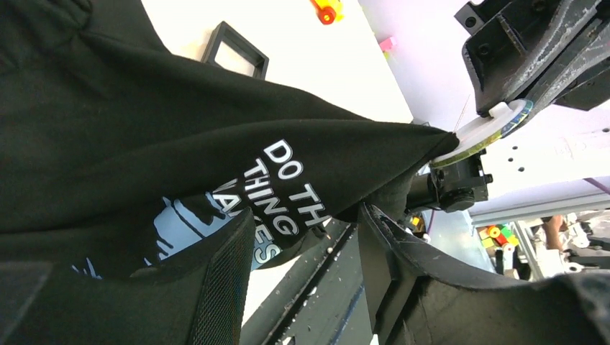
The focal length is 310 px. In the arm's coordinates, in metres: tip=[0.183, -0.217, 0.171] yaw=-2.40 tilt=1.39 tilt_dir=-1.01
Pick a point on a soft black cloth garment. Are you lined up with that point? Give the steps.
Soft black cloth garment: pixel (96, 111)
Going straight down, the gripper lands at: (169, 256)
Error right in the image: about -0.085 m
Error up in the image: about 0.070 m
Image right, in the arm's axes = (cos(yaw), sin(yaw)) = (cos(-2.40), sin(-2.40)) = (-0.737, -0.675)
Image up, in the arm's axes = (-sin(yaw), cos(yaw)) = (0.675, -0.737)
Move = error right * image right + error up * image up = -0.085 * (-0.737, -0.675) + 0.070 * (0.675, -0.737) = (0.110, 0.006) m
Target = tip + move = (0.183, -0.217) + (0.110, 0.006) = (0.293, -0.211) m
Distance to move = sqrt(0.110^2 + 0.006^2) = 0.110 m
Lined up (within 0.02 m)? 0.110 >= 0.02, so no
